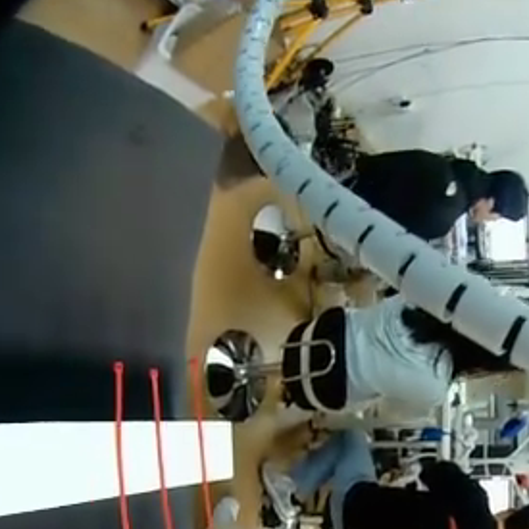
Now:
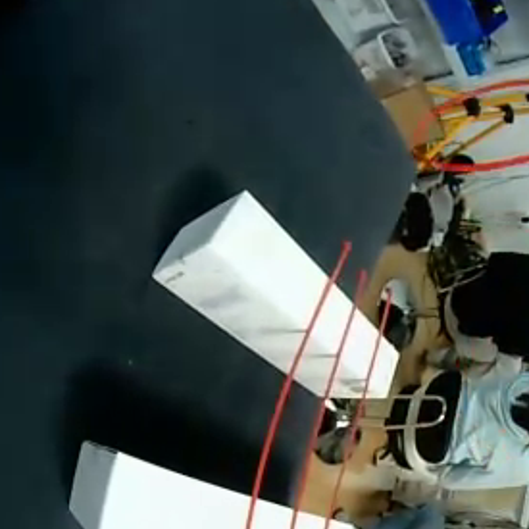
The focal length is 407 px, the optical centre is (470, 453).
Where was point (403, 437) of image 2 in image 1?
[302, 387]
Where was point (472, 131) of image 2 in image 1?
[326, 31]
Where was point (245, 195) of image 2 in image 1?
out of view
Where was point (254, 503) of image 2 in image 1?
out of view
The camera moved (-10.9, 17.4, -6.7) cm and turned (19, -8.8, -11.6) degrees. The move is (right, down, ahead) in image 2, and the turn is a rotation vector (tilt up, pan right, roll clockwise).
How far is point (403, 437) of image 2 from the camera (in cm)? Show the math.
In image 1: (302, 387)
Lens distortion: too large to triangulate
Depth by eye ≈ 136.9 cm
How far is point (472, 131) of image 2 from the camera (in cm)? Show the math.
In image 1: (326, 31)
Lens distortion: too large to triangulate
Depth by eye ≈ 183.0 cm
